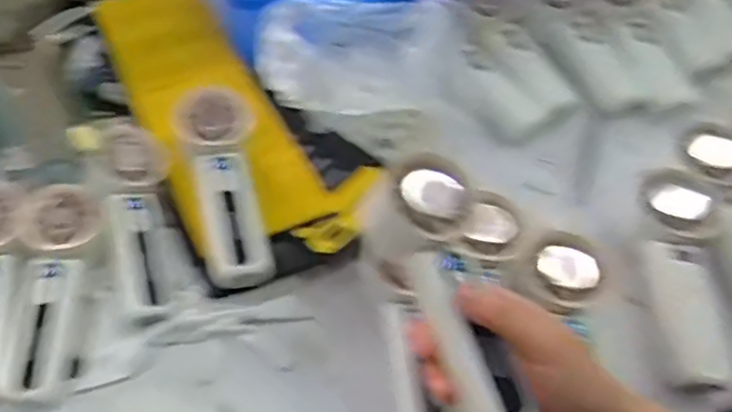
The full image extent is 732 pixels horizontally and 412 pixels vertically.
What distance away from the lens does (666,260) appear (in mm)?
560

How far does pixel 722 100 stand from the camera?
2.449 ft

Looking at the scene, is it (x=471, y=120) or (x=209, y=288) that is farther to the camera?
(x=471, y=120)

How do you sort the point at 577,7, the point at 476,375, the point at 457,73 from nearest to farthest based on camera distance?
the point at 476,375 → the point at 457,73 → the point at 577,7

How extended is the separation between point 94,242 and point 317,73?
0.208 metres

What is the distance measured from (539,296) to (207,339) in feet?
0.764

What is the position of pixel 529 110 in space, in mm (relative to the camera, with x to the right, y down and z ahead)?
(141, -87, 641)

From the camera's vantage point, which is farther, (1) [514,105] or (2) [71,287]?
(1) [514,105]

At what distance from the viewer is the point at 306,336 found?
47.7cm

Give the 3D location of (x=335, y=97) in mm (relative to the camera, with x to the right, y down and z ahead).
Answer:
(-25, -79, 486)

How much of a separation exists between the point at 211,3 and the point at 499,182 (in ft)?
1.076

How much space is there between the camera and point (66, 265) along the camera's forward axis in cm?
45.0

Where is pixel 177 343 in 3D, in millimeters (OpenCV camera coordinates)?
(-135, 98, 456)

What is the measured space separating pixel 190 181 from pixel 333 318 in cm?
14.7

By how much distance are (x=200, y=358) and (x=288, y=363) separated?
0.205ft

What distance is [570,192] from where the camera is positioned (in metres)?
0.621

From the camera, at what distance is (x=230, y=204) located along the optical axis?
0.473 m

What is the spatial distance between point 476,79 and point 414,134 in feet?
0.281

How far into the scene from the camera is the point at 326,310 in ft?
1.594

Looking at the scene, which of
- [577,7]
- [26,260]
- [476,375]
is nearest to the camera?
[476,375]

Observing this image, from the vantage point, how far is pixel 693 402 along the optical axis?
0.528m

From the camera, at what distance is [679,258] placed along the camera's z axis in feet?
1.833

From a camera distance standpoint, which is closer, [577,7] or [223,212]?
[223,212]
